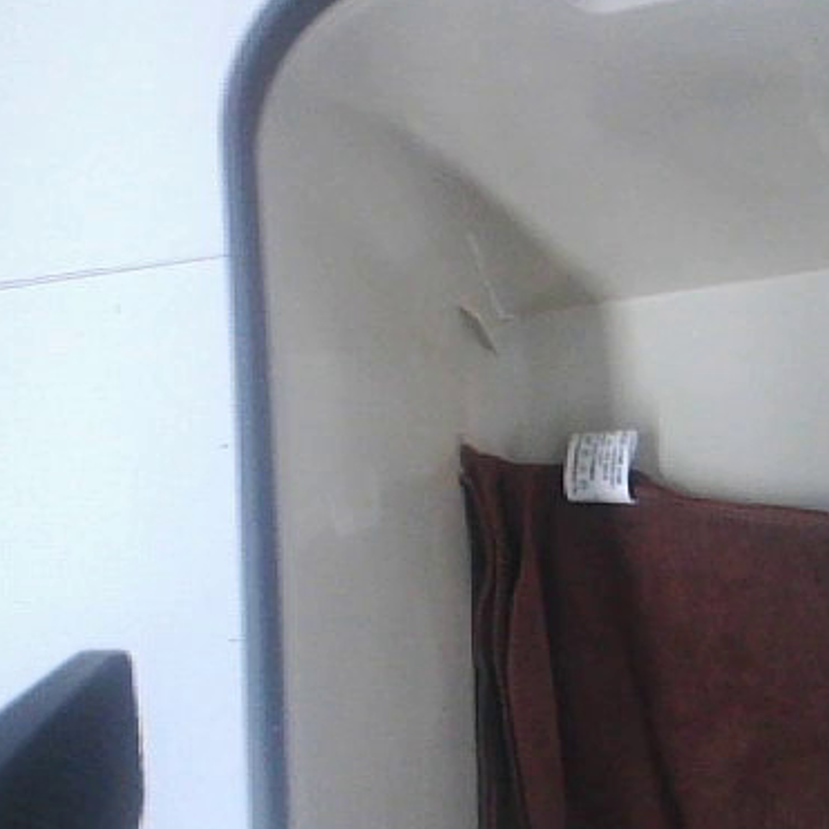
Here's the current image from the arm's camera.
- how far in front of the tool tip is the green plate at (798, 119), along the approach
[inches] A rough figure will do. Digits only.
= not in view
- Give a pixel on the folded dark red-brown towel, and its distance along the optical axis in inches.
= (680, 718), 15 in
